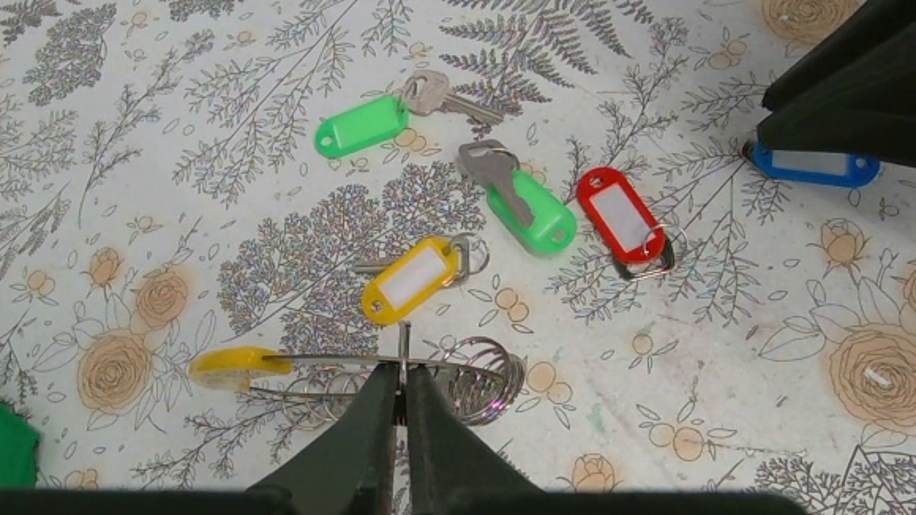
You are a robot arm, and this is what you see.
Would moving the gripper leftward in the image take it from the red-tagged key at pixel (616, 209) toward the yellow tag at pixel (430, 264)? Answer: yes
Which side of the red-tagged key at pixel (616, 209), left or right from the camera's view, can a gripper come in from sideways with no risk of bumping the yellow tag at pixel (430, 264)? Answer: right
